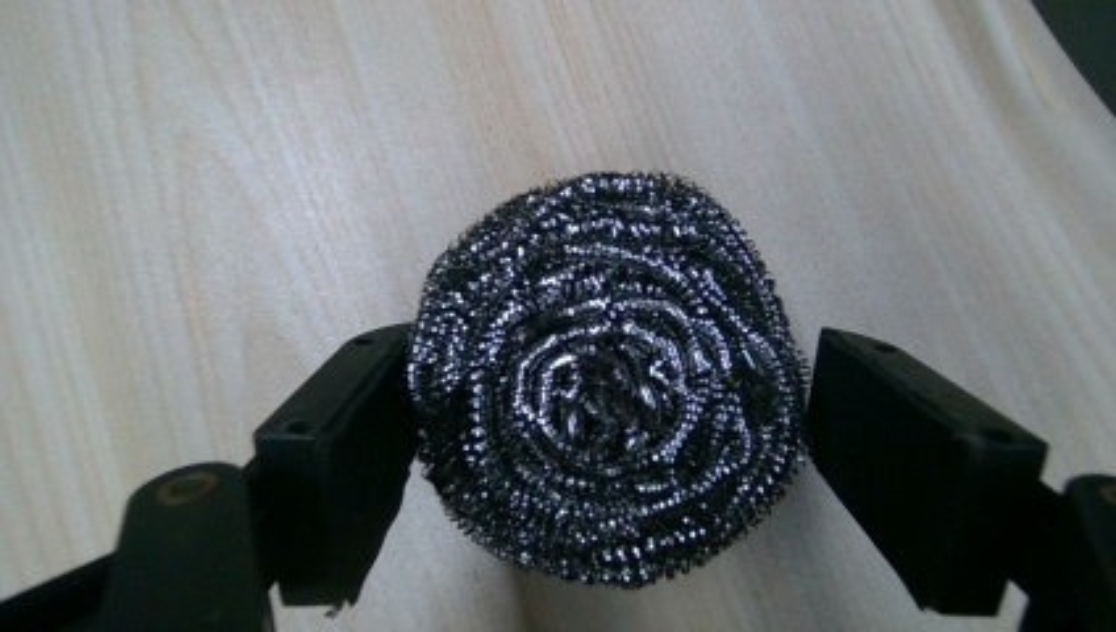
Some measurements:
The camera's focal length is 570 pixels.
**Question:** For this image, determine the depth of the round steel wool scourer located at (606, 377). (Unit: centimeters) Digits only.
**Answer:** 7.4

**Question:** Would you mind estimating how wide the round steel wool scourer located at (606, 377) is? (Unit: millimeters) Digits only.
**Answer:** 50

